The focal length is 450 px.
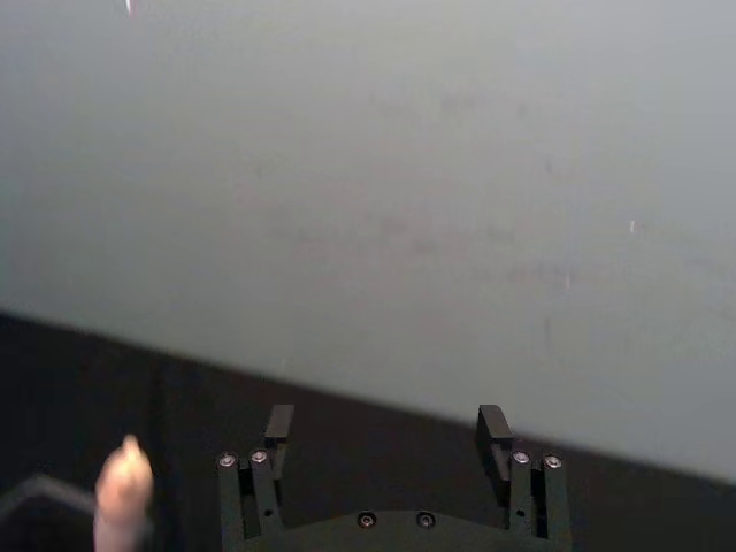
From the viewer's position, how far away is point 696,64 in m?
0.293

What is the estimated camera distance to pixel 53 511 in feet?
0.608

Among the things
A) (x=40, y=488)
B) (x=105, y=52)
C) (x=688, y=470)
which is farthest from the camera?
(x=105, y=52)

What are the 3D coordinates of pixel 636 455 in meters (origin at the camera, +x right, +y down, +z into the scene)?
(0.243, 0.161, 0.402)

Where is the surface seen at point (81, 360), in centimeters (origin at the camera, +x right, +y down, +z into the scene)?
(-31.4, 9.3, 49.6)

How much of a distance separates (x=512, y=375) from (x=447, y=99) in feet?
0.806

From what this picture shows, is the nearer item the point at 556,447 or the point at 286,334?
the point at 556,447

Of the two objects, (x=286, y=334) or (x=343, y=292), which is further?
(x=286, y=334)

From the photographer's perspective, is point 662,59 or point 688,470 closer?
point 662,59

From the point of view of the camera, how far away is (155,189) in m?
0.462

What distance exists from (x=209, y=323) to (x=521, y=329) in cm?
32.7

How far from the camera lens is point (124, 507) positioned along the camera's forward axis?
5.98 inches

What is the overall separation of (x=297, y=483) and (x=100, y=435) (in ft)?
0.599

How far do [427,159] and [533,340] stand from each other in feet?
0.595

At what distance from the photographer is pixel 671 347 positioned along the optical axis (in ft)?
1.184

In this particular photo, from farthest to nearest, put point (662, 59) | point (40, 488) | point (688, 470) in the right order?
1. point (688, 470)
2. point (662, 59)
3. point (40, 488)

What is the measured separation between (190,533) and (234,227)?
0.872ft

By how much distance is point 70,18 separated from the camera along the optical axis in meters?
0.424

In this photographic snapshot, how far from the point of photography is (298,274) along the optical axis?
1.459 feet

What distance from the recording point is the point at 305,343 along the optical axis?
0.471m

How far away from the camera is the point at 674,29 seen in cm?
29.1

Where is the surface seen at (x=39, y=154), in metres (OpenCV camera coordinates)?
(-0.359, -0.134, 0.493)

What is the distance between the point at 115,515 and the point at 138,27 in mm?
417
